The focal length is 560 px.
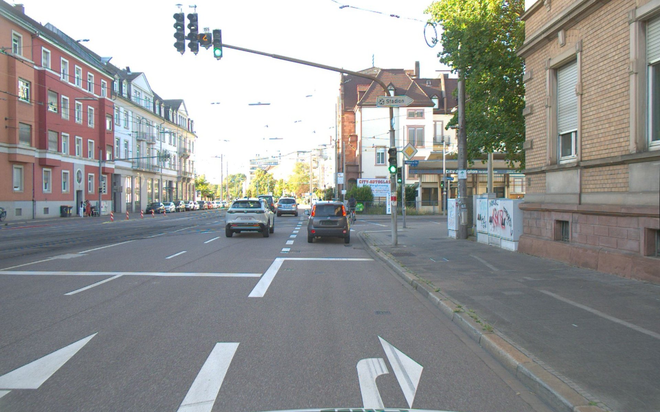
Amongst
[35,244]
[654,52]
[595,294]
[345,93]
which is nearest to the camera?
[595,294]

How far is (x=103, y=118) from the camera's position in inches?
2399

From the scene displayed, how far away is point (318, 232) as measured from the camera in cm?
2029

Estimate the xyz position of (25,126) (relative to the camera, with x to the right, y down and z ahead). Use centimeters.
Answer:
(-2487, -582, 4453)

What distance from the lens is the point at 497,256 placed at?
13751mm

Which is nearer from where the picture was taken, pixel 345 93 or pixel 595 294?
pixel 595 294

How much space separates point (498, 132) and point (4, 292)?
16100mm

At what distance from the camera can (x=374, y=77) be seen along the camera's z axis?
1851 centimetres

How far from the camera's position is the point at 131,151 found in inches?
2815

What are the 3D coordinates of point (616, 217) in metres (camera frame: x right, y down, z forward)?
(5.21, 0.27, 10.28)

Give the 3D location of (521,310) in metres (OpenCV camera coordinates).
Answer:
(2.49, 1.37, 7.42)

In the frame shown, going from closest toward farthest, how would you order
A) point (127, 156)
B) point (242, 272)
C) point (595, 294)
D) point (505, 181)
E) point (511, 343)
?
point (511, 343) < point (595, 294) < point (242, 272) < point (505, 181) < point (127, 156)

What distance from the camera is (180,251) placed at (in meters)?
17.2

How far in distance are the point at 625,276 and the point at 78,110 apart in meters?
56.5

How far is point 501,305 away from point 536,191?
23.6 ft

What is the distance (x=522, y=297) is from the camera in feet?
27.3

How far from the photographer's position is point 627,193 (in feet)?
32.7

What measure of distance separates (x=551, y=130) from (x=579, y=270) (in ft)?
12.5

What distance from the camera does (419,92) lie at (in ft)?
240

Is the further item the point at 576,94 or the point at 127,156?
the point at 127,156

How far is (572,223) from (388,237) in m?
10.4

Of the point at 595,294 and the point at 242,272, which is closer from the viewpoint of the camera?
the point at 595,294

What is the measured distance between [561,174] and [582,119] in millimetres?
1411
